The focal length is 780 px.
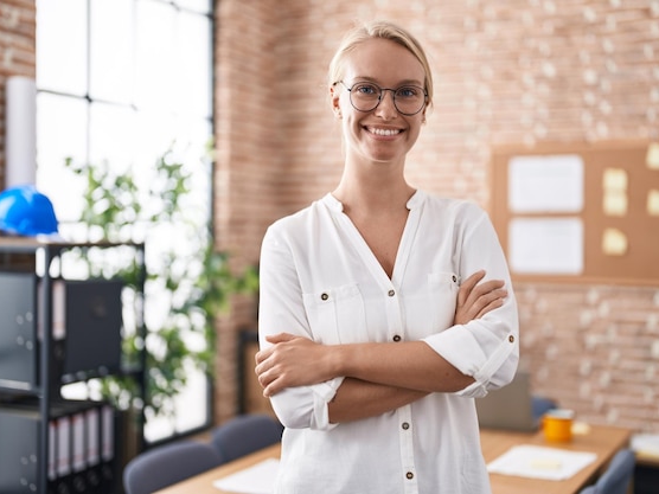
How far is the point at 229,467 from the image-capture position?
273 centimetres

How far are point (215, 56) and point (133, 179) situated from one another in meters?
1.72

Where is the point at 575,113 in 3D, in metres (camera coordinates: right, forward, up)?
(1.52, 4.83, 0.83)

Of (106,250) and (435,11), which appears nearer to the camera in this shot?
(106,250)

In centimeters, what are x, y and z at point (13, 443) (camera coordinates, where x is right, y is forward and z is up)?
(-129, 318, -80)

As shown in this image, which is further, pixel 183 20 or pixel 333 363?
pixel 183 20

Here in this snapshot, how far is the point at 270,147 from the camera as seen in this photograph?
19.0 feet

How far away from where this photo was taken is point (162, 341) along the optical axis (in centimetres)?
420

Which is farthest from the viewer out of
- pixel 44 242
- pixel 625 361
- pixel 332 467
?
pixel 625 361

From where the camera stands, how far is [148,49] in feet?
15.6

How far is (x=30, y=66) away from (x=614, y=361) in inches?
143

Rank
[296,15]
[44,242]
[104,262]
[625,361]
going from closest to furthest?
1. [44,242]
2. [104,262]
3. [625,361]
4. [296,15]

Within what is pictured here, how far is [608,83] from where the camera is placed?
15.5 feet

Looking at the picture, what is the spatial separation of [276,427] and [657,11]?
3.27m

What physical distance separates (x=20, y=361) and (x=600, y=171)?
11.3 feet

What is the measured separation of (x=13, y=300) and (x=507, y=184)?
10.3ft

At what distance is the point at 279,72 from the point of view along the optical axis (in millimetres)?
5817

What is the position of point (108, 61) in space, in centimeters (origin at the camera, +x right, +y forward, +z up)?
(-125, 441, 106)

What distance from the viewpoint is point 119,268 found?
3879 mm

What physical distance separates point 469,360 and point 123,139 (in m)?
3.51

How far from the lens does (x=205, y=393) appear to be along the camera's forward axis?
5.22m

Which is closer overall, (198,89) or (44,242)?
(44,242)

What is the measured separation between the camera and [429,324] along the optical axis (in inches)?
61.9
